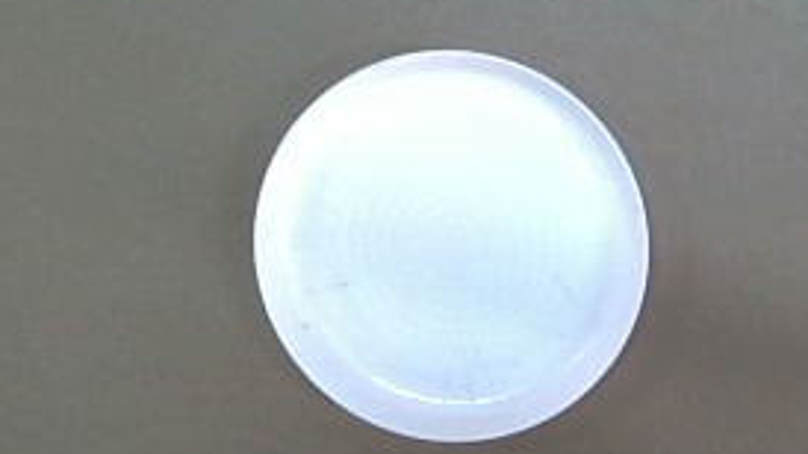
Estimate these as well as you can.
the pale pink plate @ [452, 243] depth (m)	0.544
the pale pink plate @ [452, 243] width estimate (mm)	186
